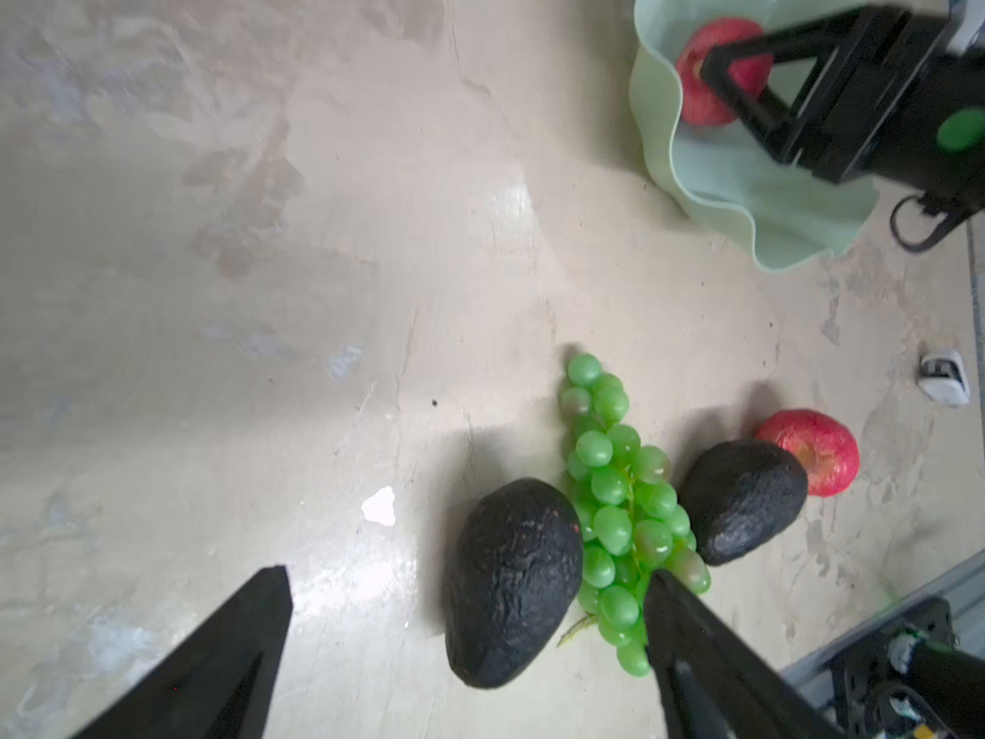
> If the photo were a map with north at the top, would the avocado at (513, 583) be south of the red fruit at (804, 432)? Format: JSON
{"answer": "yes"}
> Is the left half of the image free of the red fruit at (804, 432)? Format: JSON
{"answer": "yes"}
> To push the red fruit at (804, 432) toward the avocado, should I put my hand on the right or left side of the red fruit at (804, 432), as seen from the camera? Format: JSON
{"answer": "right"}
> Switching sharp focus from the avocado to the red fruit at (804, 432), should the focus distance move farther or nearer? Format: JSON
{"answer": "farther"}
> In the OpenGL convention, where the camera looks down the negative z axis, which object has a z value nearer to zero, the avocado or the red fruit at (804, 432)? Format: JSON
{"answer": "the avocado"}
